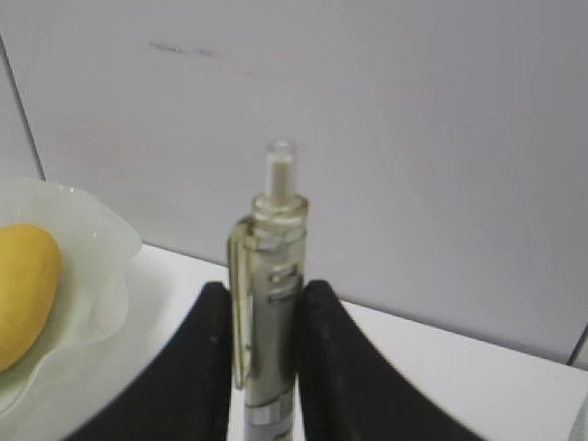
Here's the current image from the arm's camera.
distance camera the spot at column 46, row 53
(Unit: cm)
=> approx. 34.9 centimeters
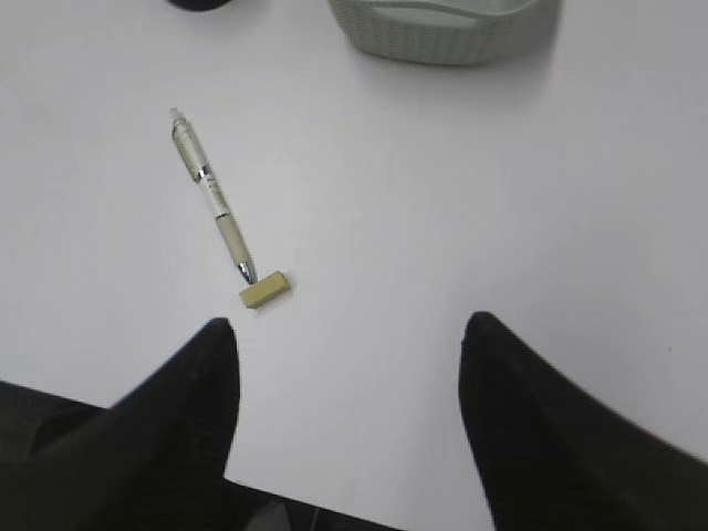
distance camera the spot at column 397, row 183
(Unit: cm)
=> approx. 39.1 centimeters
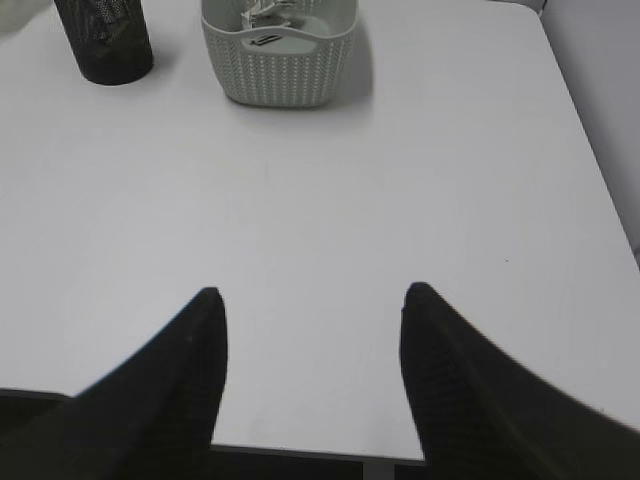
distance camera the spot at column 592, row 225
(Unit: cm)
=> approx. 43.3 centimeters
